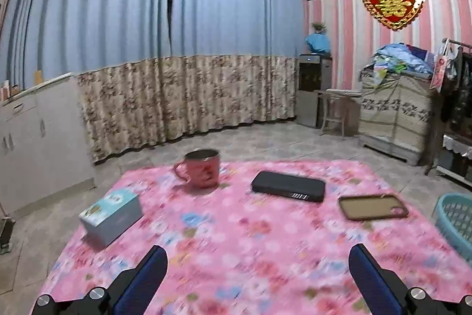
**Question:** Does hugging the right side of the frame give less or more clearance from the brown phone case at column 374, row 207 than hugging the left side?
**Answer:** less

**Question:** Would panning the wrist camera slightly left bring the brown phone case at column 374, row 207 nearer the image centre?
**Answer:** no

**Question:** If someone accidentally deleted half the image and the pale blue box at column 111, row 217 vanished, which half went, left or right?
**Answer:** left

